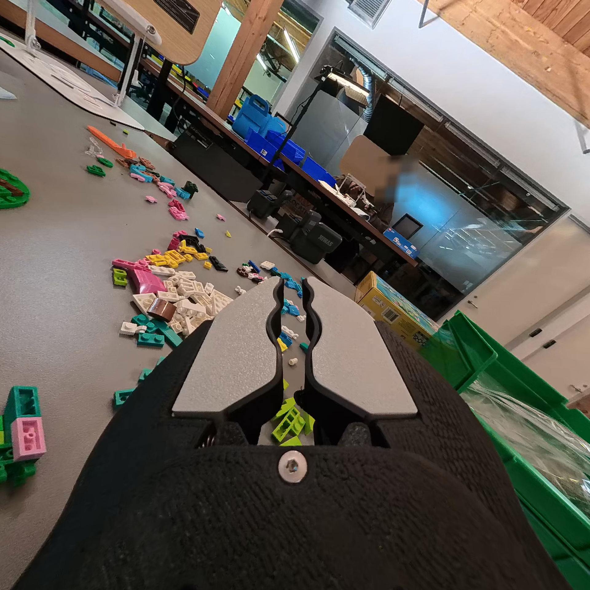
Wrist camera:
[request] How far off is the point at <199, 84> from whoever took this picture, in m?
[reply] Approx. 3.567 m.
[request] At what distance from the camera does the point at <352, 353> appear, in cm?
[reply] Approx. 8.1 cm.
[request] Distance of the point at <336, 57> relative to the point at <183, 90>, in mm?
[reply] Approx. 2625 mm.
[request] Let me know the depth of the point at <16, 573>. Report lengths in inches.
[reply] Approx. 3.1 in.
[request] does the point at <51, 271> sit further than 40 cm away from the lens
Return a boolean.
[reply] False
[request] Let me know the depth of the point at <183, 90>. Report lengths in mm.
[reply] Approx. 1866 mm.
